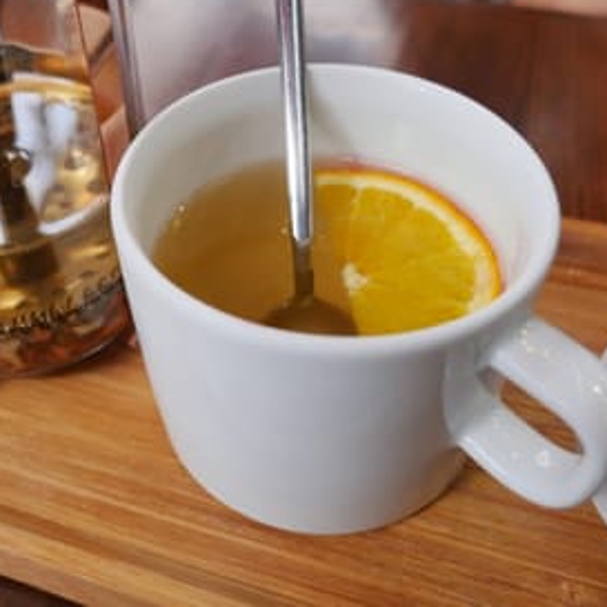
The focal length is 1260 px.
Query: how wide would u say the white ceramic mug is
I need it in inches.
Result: approximately 3.7 inches
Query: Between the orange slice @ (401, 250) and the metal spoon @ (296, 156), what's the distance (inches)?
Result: approximately 1.3 inches
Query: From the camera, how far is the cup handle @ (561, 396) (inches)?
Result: approximately 9.1 inches
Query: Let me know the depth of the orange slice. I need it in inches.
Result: approximately 11.3 inches
